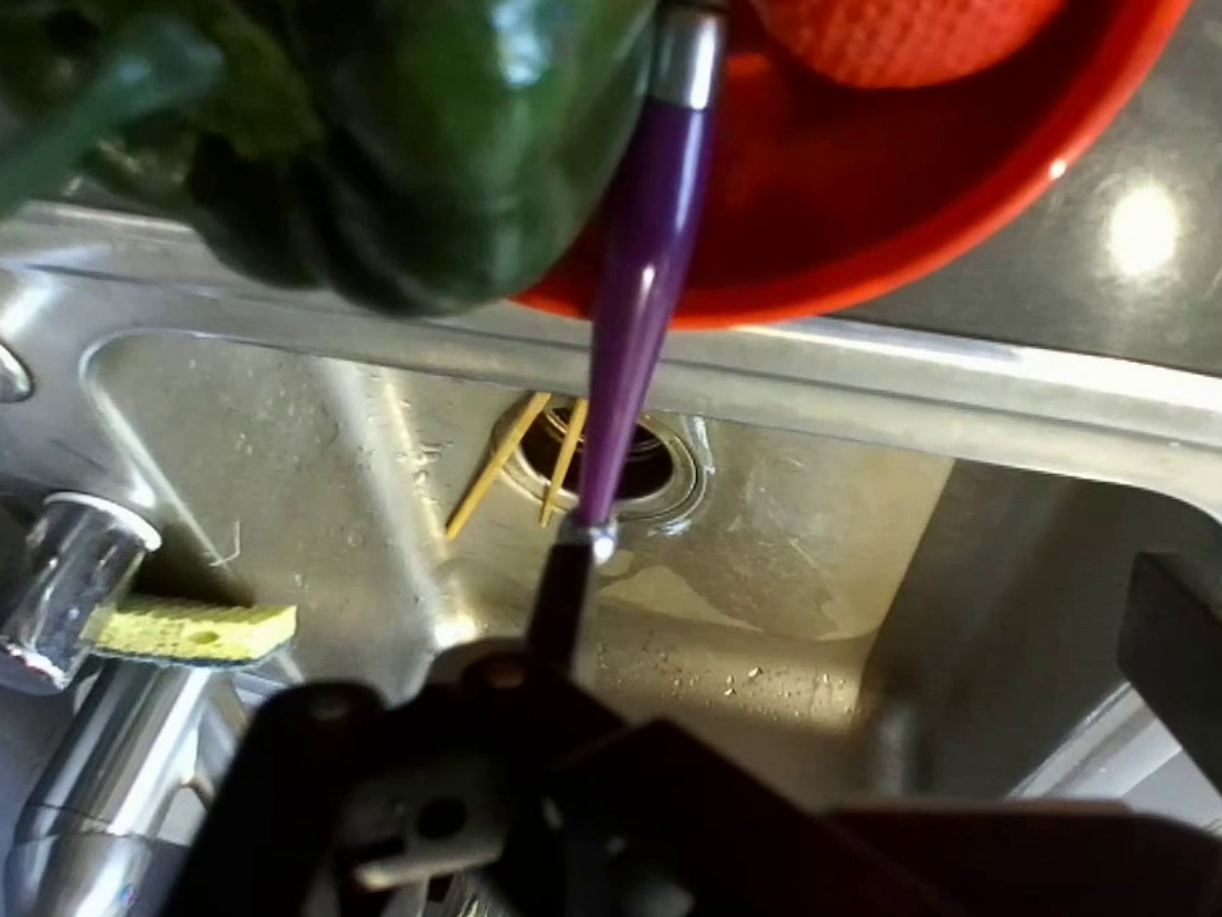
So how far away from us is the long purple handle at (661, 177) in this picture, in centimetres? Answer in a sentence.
From the viewpoint of this photo, the long purple handle at (661, 177) is 15 centimetres away.
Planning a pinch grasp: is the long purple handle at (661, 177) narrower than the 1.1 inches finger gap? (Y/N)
Y
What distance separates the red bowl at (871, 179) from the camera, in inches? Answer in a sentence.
In this image, the depth of the red bowl at (871, 179) is roughly 6 inches.
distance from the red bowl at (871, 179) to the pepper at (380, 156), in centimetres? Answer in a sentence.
The segment joining the red bowl at (871, 179) and the pepper at (380, 156) has a length of 8 centimetres.
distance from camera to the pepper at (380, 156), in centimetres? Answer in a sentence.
The camera sees the pepper at (380, 156) at a depth of 10 centimetres.
